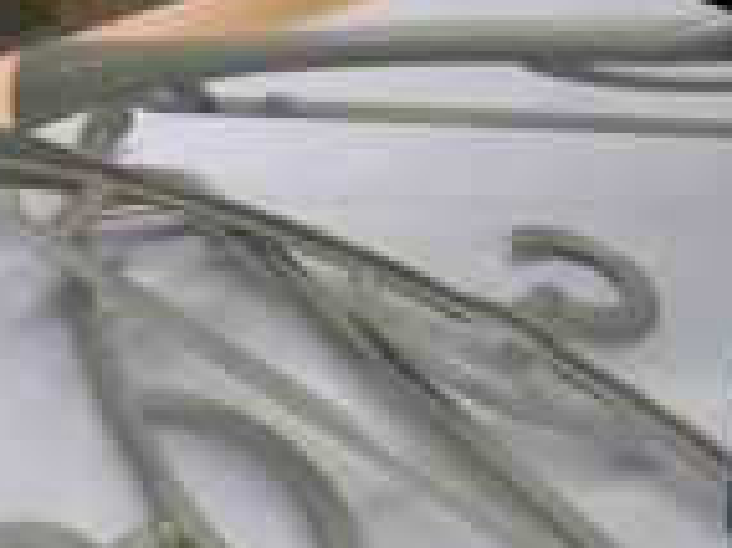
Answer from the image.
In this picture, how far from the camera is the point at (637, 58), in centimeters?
Maybe 31.4cm.
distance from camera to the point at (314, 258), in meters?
The point at (314, 258) sits about 0.450m away.
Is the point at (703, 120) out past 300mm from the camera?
yes
